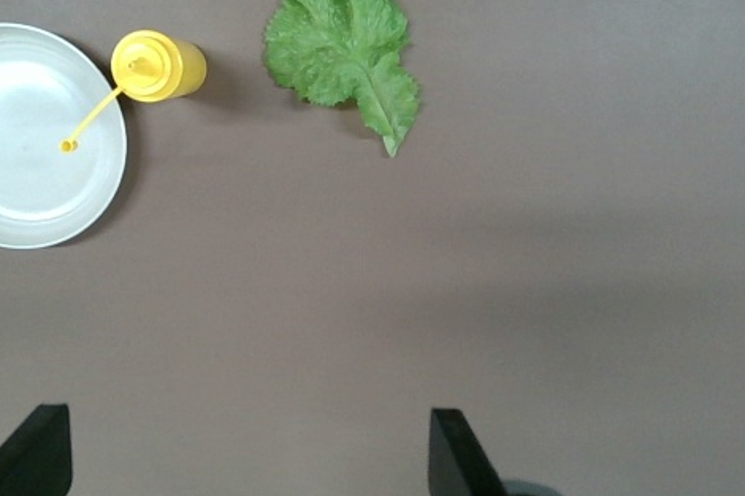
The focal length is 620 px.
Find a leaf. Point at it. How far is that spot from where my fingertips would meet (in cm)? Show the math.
Where the fingertips would meet: pixel (255, 422), depth ~ 16.4 cm
Leaf: pixel (335, 37), depth ~ 53.3 cm
Forward = object depth - fingertip depth = 53.3 - 16.4 = 36.9 cm
Right of the fingertips ~ 4.5 cm
Down from the fingertips ~ -20.1 cm
Distance = sqrt(forward**2 + right**2 + down**2) = sqrt(36.9**2 + 4.5**2 + (-20.1)**2) = 42.3 cm
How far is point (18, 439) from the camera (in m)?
0.130
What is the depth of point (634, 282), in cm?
58.7
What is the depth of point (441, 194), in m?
0.571
